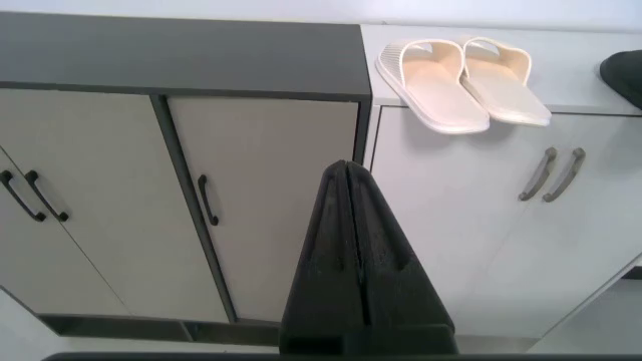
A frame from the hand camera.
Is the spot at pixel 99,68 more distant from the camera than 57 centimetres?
nope
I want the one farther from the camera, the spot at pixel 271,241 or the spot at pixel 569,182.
the spot at pixel 271,241
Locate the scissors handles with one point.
no scissors handles visible
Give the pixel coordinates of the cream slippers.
463,81
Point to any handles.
540,174
